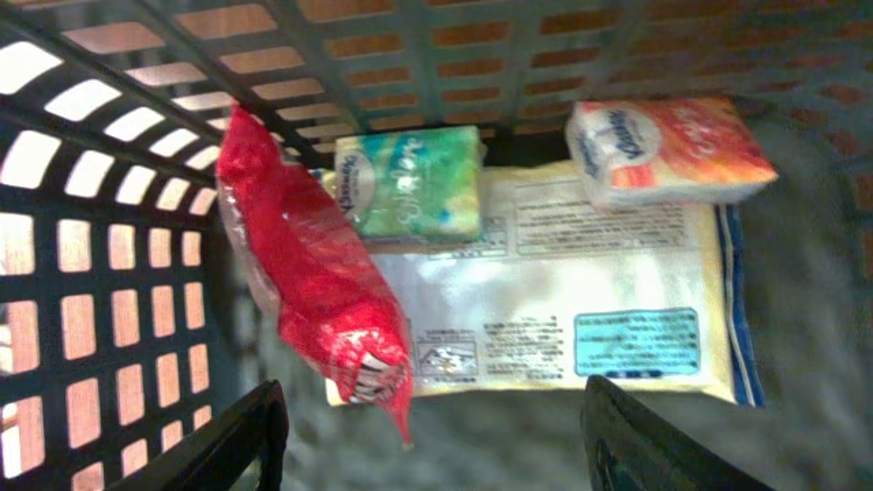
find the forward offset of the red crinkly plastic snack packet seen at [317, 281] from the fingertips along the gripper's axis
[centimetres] 7.6 centimetres.
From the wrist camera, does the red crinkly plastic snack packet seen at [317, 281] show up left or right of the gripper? Left.
